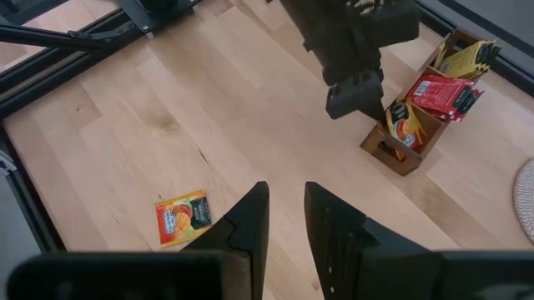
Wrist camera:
The orange sachet doesn't move. Which way, right or left, does the brown wooden box seen at (417, 125) need to travel in the image to reach it?
Answer:
left
Tell me whether the brown wooden box seen at (417, 125) needs to go down or up in the image to reach the orange sachet.
Answer:
down
